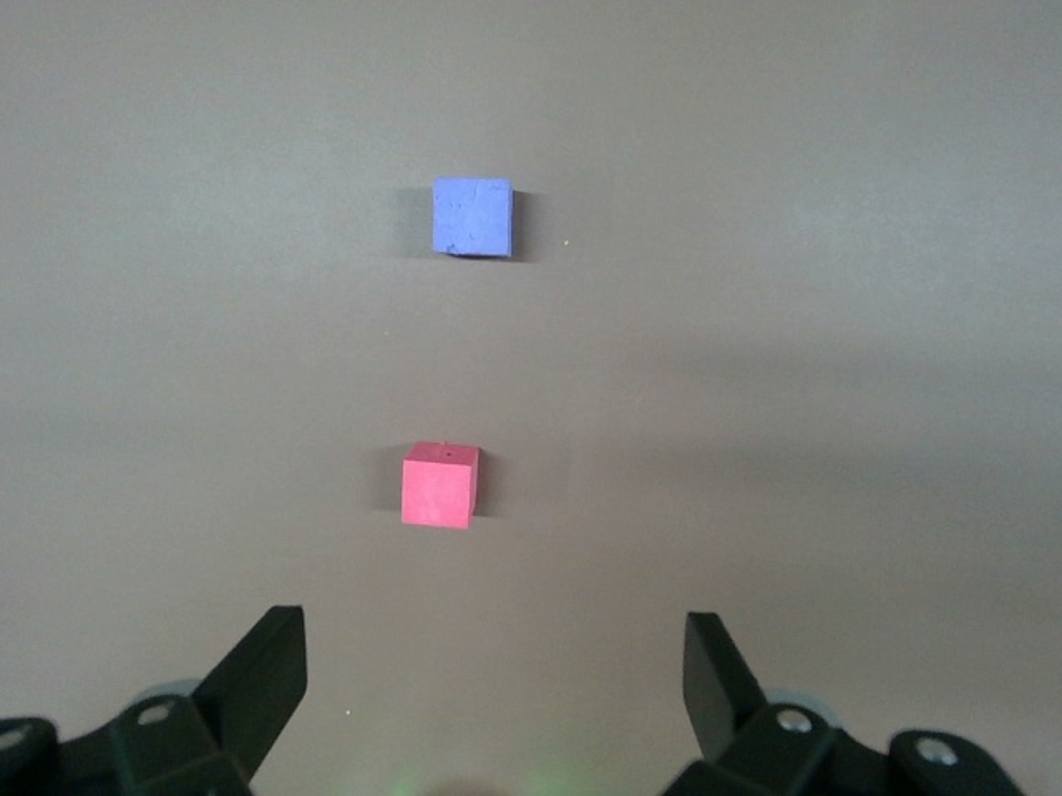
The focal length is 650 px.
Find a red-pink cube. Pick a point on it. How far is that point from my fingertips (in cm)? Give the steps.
Where the fingertips would meet: at (495, 648), depth ≈ 16.4 cm
Red-pink cube: at (440, 488), depth ≈ 56.6 cm
Forward = object depth − fingertip depth = 56.6 − 16.4 = 40.2 cm
Right of the fingertips ≈ -7.4 cm
Down from the fingertips ≈ 1.1 cm
Distance = √(forward² + right² + down²) = √(40.2² + (-7.4)² + 1.1²) = 40.9 cm
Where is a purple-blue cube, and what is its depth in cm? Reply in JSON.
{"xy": [475, 219], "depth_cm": 51.8}
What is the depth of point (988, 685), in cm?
65.7
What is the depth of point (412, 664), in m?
0.662
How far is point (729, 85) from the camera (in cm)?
54.9
